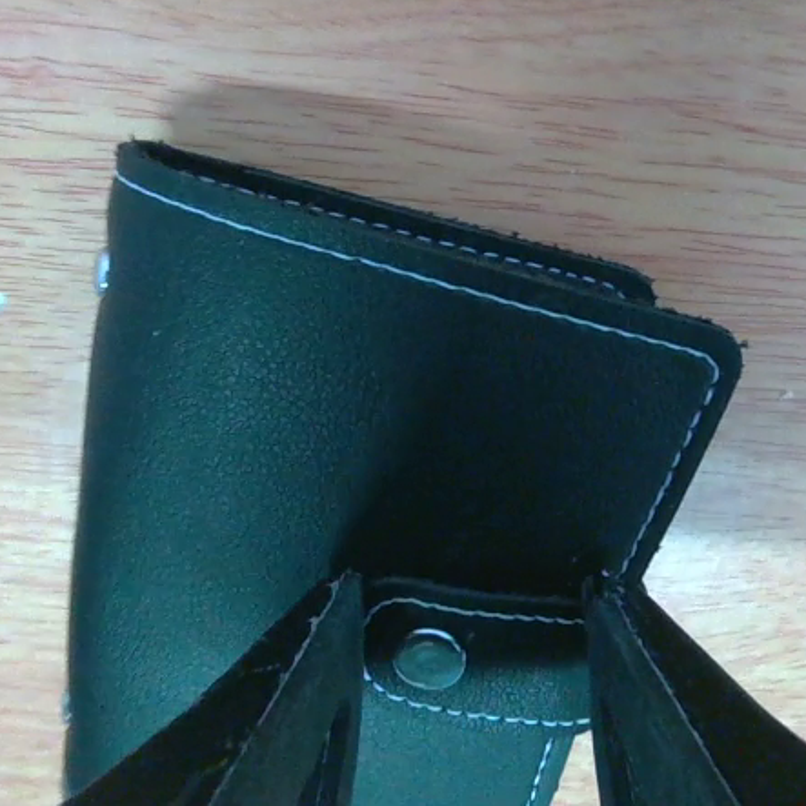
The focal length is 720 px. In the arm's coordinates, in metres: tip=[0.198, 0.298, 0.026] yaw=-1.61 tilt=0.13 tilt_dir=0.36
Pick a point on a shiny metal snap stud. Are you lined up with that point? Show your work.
Shiny metal snap stud: at (430, 661)
Spot straight below the gripper: (476, 617)
Gap right in the image ≈ -0.006 m
Gap up in the image ≈ -0.005 m
Image right, in the arm's axes = (cos(yaw), sin(yaw)) = (cos(-1.61), sin(-1.61)) = (-0.039, -0.999)
Image up, in the arm's axes = (-sin(yaw), cos(yaw)) = (0.999, -0.039)
Move = gap right × image right + gap up × image up = -0.006 × (-0.039, -0.999) + (-0.005) × (0.999, -0.039) = (-0.005, 0.006) m
Target = tip + move = (0.198, 0.298) + (-0.005, 0.006) = (0.193, 0.304) m
Length of the move = √((-0.005)² + 0.006²) = 0.008 m
Lined up (within 0.02 m)? 0.008 < 0.02, so yes
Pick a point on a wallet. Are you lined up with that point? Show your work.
Wallet: at (397, 441)
Spot straight below the gripper: (476, 617)
Gap right in the image ≈ -0.010 m
Gap up in the image ≈ 0.025 m
Image right, in the arm's axes = (cos(yaw), sin(yaw)) = (cos(-1.61), sin(-1.61)) = (-0.039, -0.999)
Image up, in the arm's axes = (-sin(yaw), cos(yaw)) = (0.999, -0.039)
Move = gap right × image right + gap up × image up = -0.010 × (-0.039, -0.999) + 0.025 × (0.999, -0.039) = (0.025, 0.009) m
Target = tip + move = (0.198, 0.298) + (0.025, 0.009) = (0.223, 0.307) m
Length of the move = √(0.025² + 0.009²) = 0.027 m
Lined up (within 0.02 m)? 0.027 ≥ 0.02, so no
